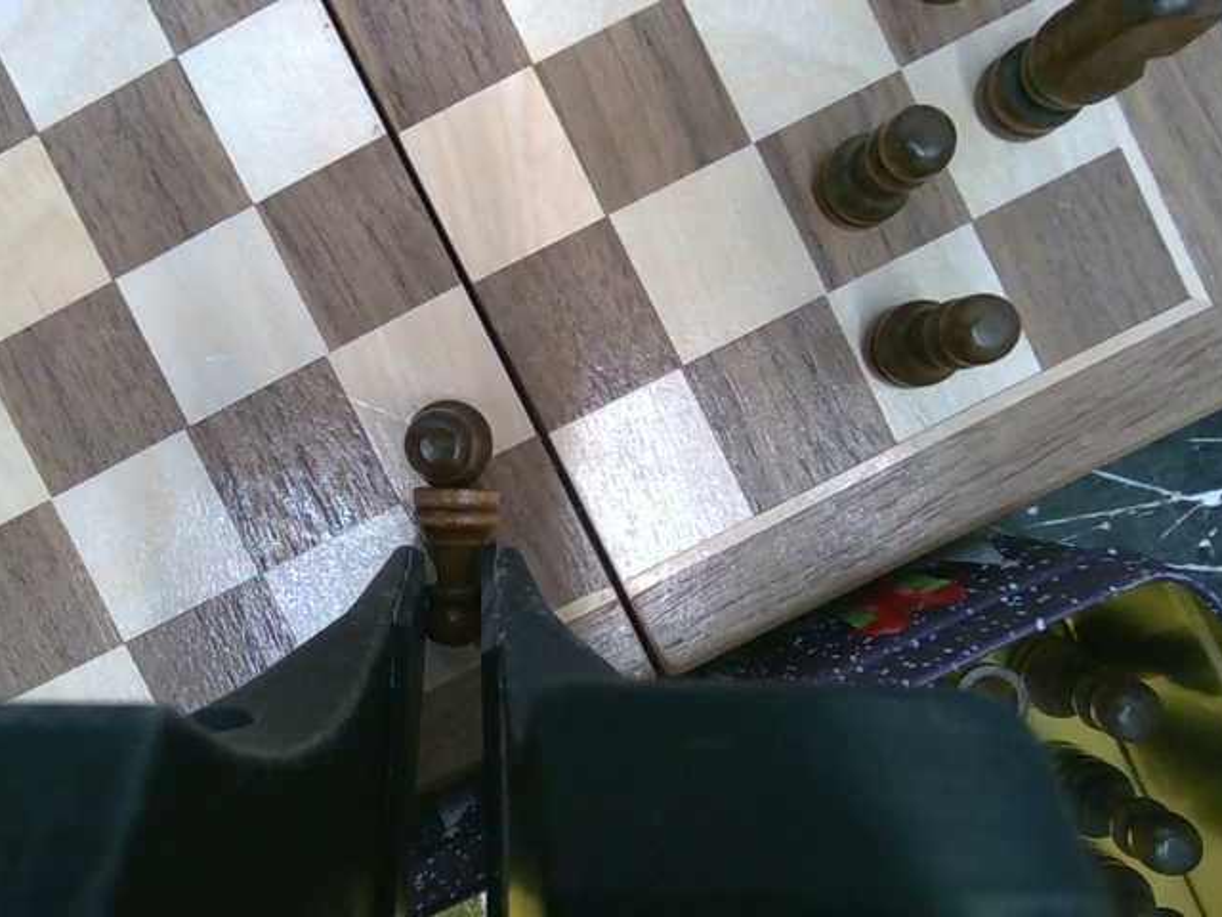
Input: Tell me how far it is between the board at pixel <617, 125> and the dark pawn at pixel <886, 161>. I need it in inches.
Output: 1.9 inches
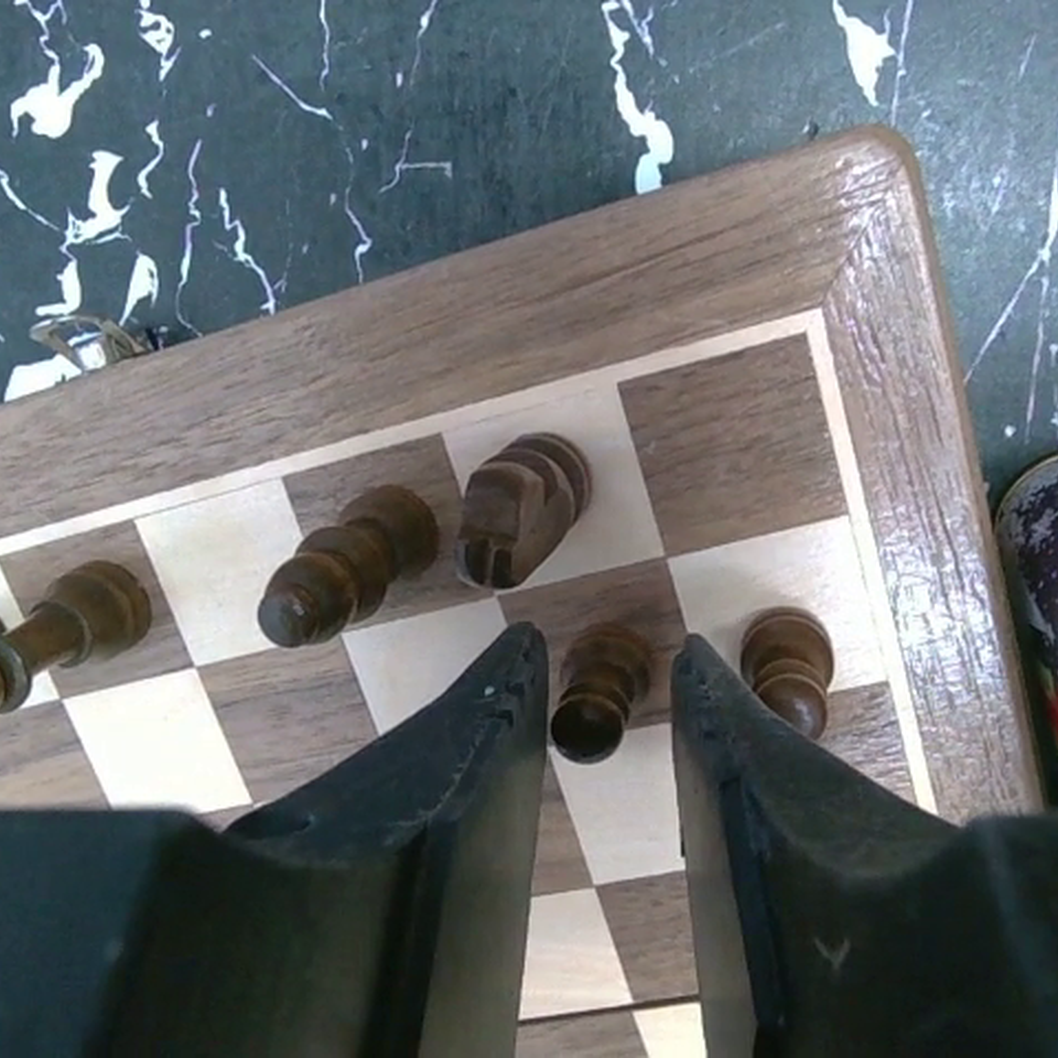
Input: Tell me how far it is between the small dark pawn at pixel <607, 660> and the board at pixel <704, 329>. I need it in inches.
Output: 2.2 inches
